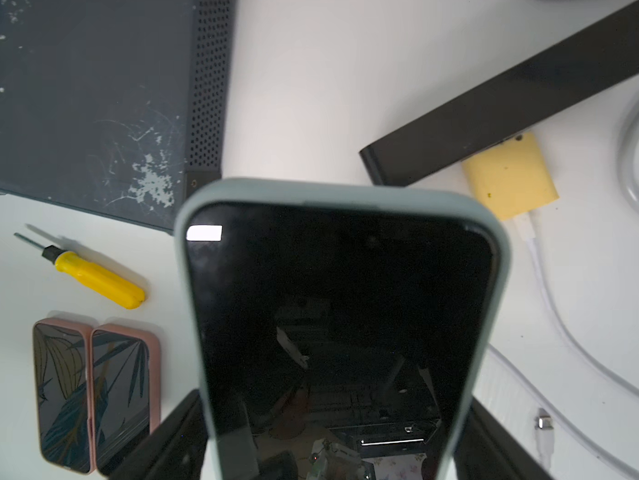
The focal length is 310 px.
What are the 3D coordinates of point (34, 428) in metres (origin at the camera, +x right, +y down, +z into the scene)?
(-0.322, 0.199, 0.365)

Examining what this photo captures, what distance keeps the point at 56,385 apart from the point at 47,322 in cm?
6.3

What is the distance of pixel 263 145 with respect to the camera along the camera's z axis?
252 mm

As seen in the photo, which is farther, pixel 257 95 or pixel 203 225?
pixel 257 95

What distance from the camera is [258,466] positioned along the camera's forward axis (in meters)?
0.096

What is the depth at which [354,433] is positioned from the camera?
3.54 inches

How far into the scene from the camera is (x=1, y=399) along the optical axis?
37.4cm

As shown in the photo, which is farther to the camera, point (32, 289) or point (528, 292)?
point (32, 289)

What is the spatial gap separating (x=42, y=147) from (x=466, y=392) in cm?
33.7

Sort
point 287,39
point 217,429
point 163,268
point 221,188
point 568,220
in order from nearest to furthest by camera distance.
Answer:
point 221,188, point 217,429, point 568,220, point 287,39, point 163,268

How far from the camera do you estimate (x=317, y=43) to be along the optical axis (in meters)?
0.231

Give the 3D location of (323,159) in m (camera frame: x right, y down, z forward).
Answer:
(0.004, -0.059, 0.240)

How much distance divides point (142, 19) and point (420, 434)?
10.87 inches

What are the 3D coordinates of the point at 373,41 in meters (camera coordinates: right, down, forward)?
(0.040, -0.135, 0.220)

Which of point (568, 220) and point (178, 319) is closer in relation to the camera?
point (568, 220)

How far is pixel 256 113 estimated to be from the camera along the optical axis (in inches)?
9.88

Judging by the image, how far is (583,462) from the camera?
0.213 meters

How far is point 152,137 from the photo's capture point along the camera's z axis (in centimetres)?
22.5

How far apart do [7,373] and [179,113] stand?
0.375 meters

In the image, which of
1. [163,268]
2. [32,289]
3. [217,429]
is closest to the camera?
[217,429]

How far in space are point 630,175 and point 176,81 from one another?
302mm

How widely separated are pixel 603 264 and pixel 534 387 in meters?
0.091

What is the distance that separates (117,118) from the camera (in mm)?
231
